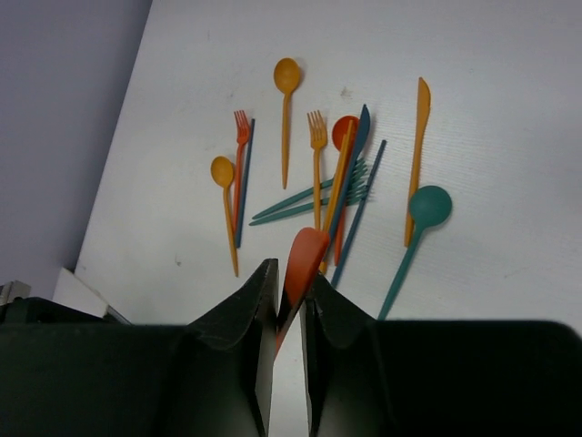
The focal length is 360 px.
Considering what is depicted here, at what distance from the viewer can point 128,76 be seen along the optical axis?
73.2 centimetres

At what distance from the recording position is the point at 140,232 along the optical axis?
631mm

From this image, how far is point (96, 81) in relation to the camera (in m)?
0.69

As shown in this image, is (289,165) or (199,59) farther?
(199,59)

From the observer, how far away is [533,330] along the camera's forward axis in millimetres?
34

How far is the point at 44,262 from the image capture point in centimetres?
71.3

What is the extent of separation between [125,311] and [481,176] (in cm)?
59.1

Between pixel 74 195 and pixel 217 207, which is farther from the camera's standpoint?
pixel 74 195

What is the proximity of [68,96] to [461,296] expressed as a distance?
0.72m

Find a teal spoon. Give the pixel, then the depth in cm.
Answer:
(429, 206), 36.9 cm

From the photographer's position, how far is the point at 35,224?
68.0 cm

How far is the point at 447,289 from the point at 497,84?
21.1 centimetres

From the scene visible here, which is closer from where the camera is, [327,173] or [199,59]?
[327,173]

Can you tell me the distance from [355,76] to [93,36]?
52.3 cm

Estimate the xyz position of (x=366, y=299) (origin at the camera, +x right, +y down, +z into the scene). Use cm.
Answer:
(8.7, 9.3, 40.0)

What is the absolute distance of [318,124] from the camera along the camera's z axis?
1.495 feet

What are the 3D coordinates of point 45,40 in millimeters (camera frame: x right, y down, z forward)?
(-414, -302, 605)

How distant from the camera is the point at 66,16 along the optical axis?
61.9 cm
